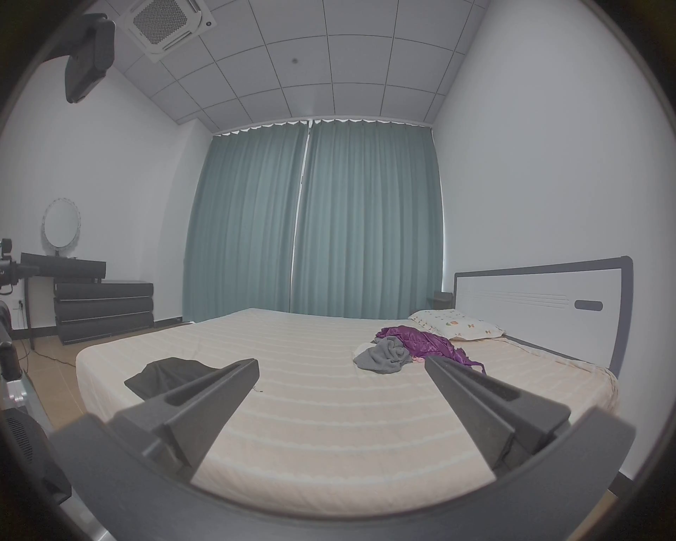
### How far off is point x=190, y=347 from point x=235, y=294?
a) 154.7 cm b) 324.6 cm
a

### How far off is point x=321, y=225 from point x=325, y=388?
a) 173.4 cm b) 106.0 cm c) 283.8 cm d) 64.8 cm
a

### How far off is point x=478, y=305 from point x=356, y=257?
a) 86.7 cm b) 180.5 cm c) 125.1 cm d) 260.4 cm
c

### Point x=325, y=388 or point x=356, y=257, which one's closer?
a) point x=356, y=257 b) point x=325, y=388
b

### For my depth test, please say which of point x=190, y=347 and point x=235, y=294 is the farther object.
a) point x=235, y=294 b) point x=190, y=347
a

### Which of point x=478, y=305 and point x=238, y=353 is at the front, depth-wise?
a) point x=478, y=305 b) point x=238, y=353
b

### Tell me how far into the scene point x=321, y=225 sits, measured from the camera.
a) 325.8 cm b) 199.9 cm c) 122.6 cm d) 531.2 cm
b

